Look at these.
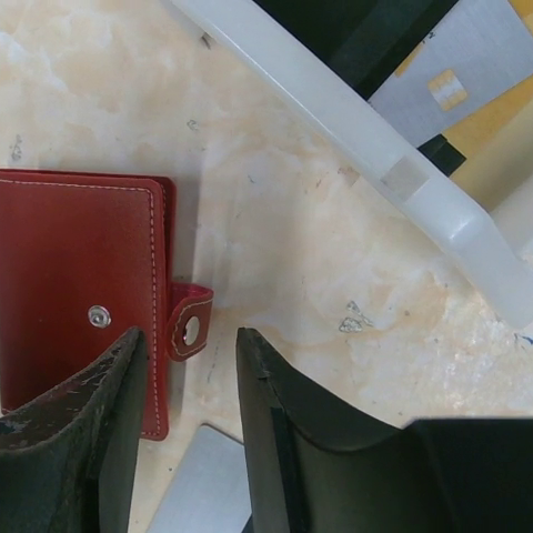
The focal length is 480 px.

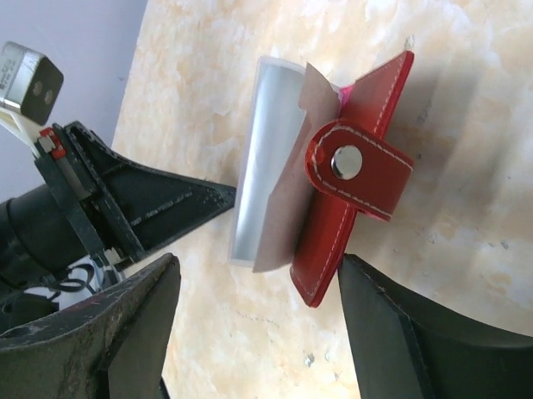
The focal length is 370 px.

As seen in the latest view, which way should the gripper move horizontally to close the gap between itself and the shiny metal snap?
Right
